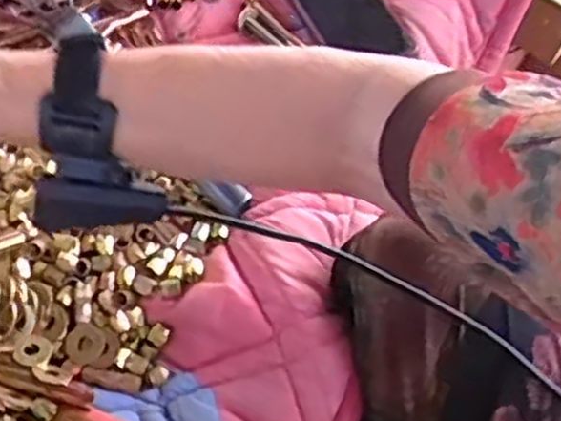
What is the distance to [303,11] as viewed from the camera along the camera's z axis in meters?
0.66

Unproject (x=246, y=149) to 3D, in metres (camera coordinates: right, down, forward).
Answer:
(-0.016, -0.029, 0.353)

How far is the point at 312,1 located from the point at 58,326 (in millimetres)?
360

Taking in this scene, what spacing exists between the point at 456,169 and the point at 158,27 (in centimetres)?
41.9

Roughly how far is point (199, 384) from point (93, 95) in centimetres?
21.7

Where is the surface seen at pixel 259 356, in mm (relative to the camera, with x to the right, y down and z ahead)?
(-15, 92, 484)

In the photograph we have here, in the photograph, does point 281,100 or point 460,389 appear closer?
point 281,100

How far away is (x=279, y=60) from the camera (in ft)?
1.13

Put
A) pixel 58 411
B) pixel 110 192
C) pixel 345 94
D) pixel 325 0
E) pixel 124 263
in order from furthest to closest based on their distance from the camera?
pixel 325 0, pixel 124 263, pixel 58 411, pixel 110 192, pixel 345 94

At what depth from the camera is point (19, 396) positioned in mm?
449

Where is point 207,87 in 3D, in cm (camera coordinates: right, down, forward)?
(-3.4, -5.7, 34.4)

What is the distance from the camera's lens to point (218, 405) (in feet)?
1.56

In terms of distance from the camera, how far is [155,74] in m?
0.35

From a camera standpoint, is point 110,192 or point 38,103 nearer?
point 38,103

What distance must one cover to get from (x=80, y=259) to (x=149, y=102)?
19.0cm

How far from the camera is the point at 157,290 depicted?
497 millimetres

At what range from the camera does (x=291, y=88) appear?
342 mm

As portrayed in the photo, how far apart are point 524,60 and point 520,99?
2.205ft

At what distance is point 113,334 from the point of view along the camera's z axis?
1.598 ft

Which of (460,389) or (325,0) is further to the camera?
(325,0)

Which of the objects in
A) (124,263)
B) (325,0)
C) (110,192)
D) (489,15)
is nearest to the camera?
(110,192)

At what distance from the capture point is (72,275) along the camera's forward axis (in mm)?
497
